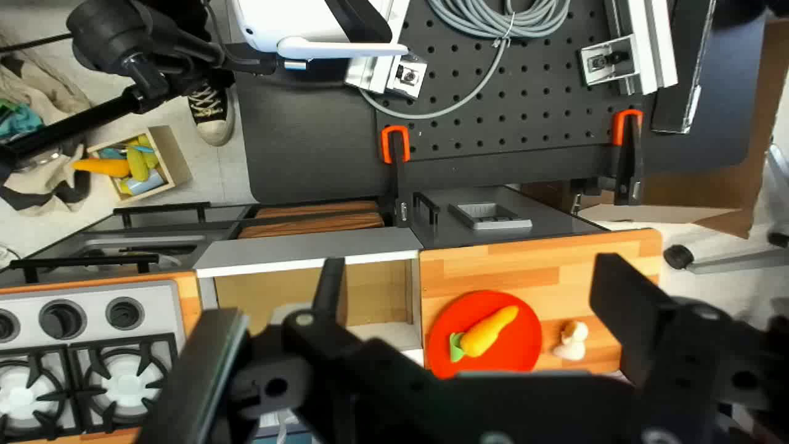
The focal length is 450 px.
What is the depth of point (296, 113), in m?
0.59
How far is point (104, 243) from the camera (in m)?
0.93
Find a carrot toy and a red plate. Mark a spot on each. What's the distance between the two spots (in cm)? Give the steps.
Carrot toy: pixel (490, 331), depth ≈ 72.6 cm
Red plate: pixel (518, 343), depth ≈ 74.9 cm
Difference across the image ≈ 5.7 cm
Depth difference = 74.9 - 72.6 = 2.3 cm
Distance = √(difference across the image² + depth difference²) = √(5.7² + 2.3²) = 6.1 cm
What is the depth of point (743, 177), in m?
1.02
